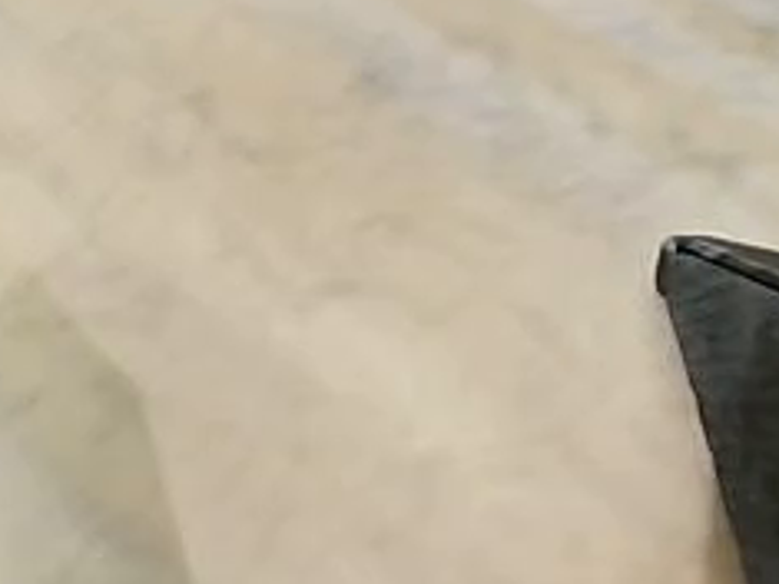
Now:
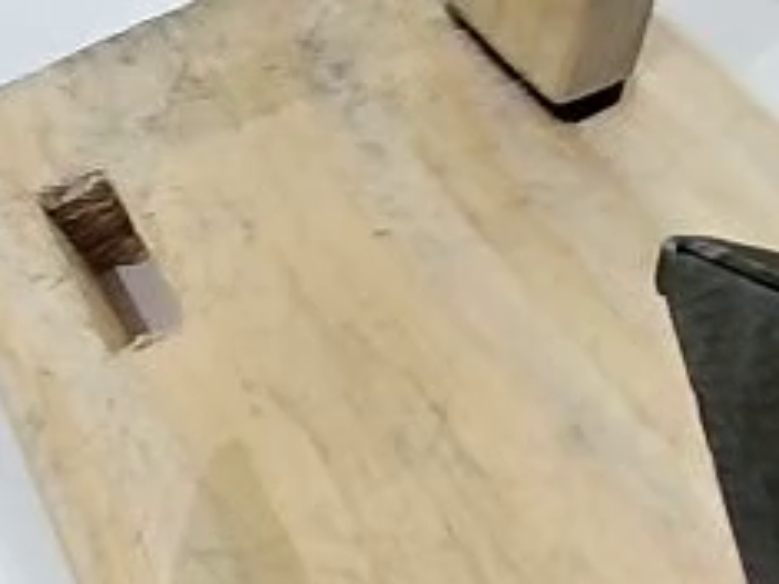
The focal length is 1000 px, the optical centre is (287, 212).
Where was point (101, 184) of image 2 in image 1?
out of view
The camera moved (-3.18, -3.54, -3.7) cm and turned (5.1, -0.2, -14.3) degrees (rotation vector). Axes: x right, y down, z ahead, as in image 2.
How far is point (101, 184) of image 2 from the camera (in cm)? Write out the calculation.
Match in image 1: out of view, so can't triangulate
Depth by eye: about 18.4 cm
